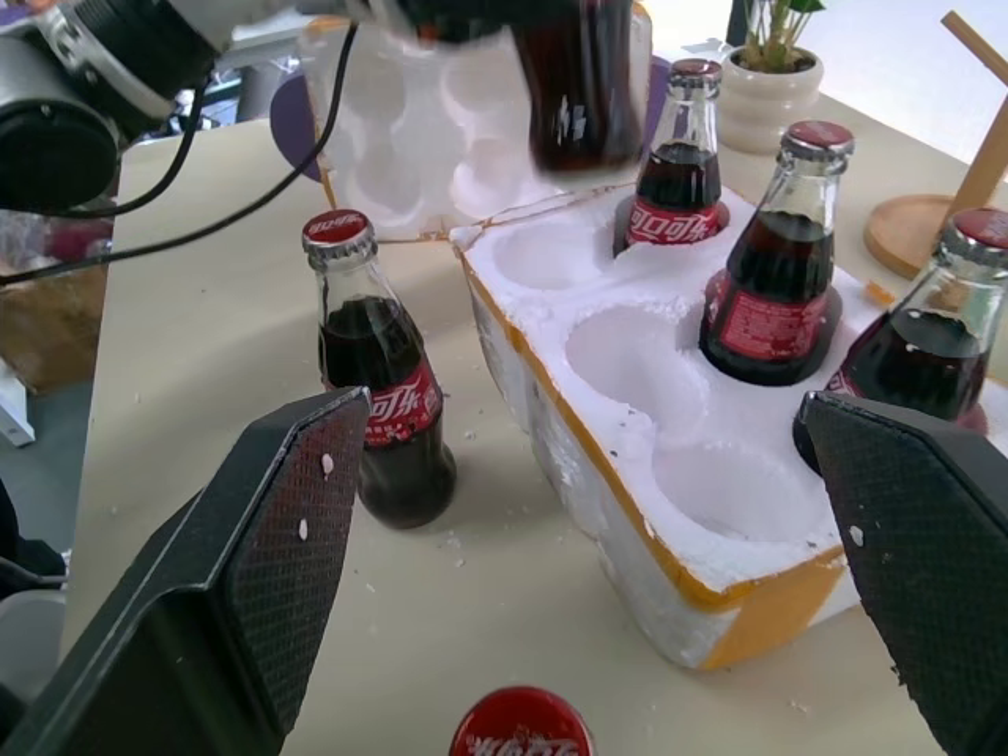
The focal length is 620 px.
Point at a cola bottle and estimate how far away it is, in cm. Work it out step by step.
Pixel: (369, 337)
Opposite edges: (326, 384), (425, 352)
Apparent size = √((425 - 326)² + (384 - 352)²) = 104 px
Real size ≈ 4.7 cm
Depth = focal length × real size / apparent size = 620 × 4.7 / 104 = 28.0 cm
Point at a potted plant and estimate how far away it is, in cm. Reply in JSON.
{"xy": [772, 77], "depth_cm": 58.5}
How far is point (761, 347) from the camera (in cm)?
29.1
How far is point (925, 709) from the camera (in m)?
0.070
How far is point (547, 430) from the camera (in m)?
0.311
